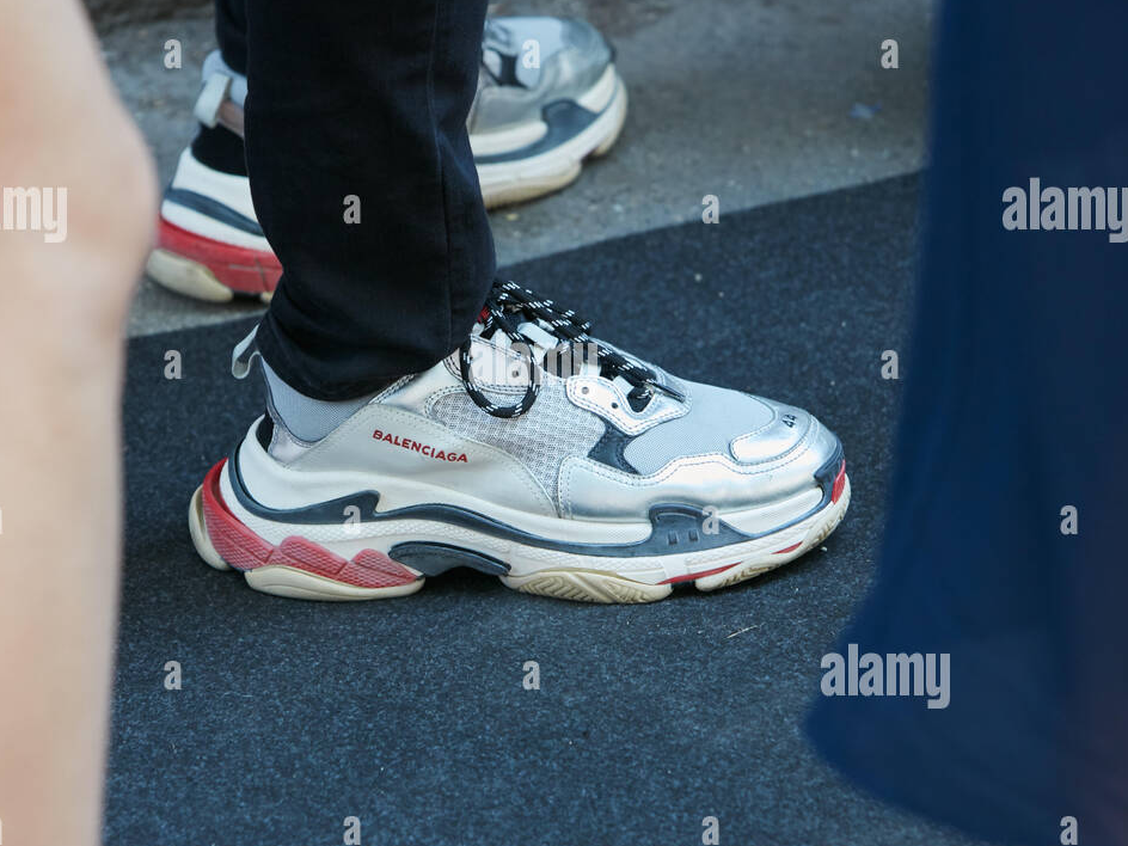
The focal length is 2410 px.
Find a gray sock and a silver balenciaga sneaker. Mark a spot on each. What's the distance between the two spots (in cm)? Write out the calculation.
Gray sock: pixel (305, 408), depth ≈ 118.8 cm
Silver balenciaga sneaker: pixel (519, 477), depth ≈ 119.3 cm
Difference in the image plane ≈ 11.1 cm
Depth difference = 119.3 - 118.8 = 0.5 cm
Distance = √(difference in the image plane² + depth difference²) = √(11.1² + 0.5²) = 11.1 cm
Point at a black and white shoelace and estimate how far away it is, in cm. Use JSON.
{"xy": [569, 337], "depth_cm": 120.4}
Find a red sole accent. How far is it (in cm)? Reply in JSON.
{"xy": [293, 549], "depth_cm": 120.4}
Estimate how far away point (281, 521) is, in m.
1.203
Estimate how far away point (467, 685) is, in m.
1.149
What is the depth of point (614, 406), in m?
1.200
